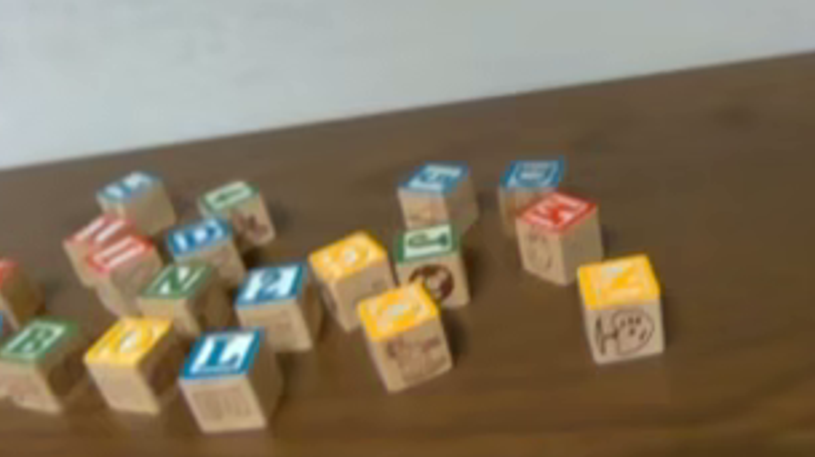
- Where is the yellow block at pixel (x=618, y=284) vertically in the frame compared to the cube at pixel (x=233, y=380), up or down?
- Up.
- For the yellow block at pixel (x=618, y=284), the stationary target, which direction must the cube at pixel (x=233, y=380) be moved horizontally in the image?
- Right.
- Does the cube at pixel (x=233, y=380) measure wider than 0.02 meters? Return a boolean.
- True
